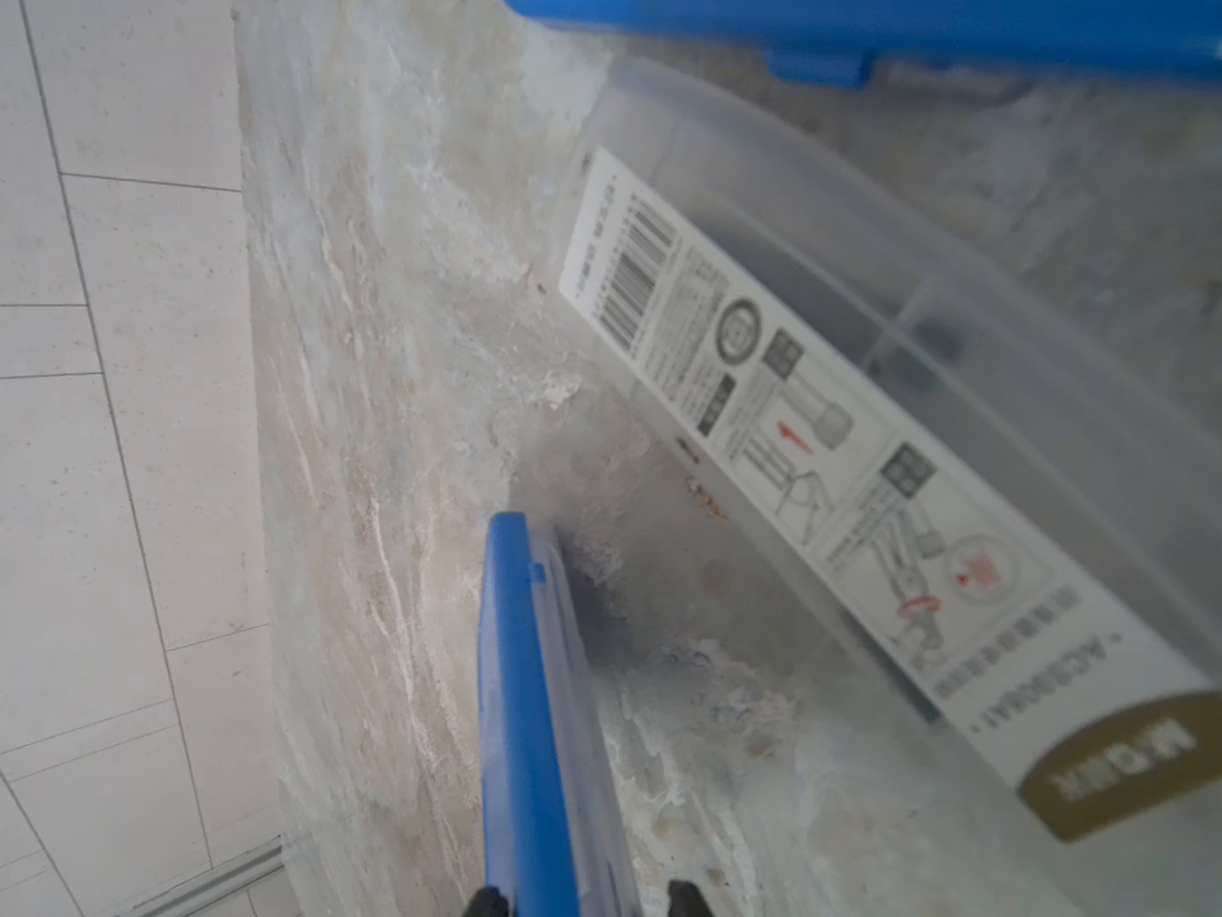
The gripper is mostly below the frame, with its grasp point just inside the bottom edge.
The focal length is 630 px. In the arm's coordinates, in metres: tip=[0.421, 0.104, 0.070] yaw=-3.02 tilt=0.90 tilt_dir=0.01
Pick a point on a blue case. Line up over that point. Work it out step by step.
Blue case: pixel (1027, 2)
Going straight down, the gripper lands at: (793, 756)
Offset right in the picture ≈ 0.020 m
Offset up in the picture ≈ 0.107 m
Picture right, in the arm's axes = (cos(yaw), sin(yaw)) = (cos(-3.02), sin(-3.02)) = (-0.993, -0.121)
Picture up, in the arm's axes = (-sin(yaw), cos(yaw)) = (0.121, -0.993)
Move = offset right * picture right + offset up * picture up = 0.020 * (-0.993, -0.121) + 0.107 * (0.121, -0.993) = (-0.007, -0.109) m
Goal = tip + move = (0.421, 0.104) + (-0.007, -0.109) = (0.414, -0.005) m
Length of the move = sqrt((-0.007)^2 + (-0.109)^2) = 0.109 m
Lined up before the move (within 0.02 m)? 0.109 >= 0.02, so no
